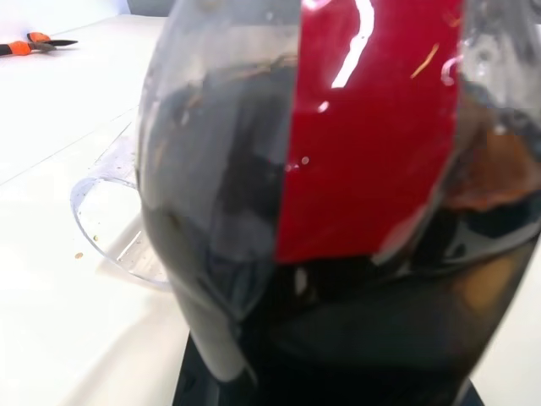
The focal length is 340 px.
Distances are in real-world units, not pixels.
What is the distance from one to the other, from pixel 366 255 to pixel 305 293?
0.055 ft

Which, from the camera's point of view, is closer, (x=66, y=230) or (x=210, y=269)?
(x=210, y=269)

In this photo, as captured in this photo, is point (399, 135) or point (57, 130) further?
point (57, 130)

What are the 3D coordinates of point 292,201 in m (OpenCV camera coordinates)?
(0.005, -0.001, 0.080)

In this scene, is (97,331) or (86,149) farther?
(86,149)

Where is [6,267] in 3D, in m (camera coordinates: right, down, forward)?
(-0.130, 0.031, 0.162)

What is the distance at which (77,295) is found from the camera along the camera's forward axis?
5.80 inches

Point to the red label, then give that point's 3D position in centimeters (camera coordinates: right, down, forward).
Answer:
[363,127], at (2.6, -2.2, 9.3)

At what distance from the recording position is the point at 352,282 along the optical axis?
7.0 cm

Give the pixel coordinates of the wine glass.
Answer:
(102, 223)

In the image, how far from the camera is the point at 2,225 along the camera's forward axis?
0.187 m

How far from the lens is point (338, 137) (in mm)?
90

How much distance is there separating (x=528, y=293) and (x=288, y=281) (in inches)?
5.26

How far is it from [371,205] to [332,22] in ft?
0.222

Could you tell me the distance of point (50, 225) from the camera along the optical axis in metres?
0.185

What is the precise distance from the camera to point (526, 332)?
0.418 feet

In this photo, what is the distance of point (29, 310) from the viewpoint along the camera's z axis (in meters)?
0.142

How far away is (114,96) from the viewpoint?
339 millimetres

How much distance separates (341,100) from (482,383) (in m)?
0.109

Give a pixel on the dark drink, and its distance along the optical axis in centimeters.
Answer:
(355,331), 6.8 centimeters
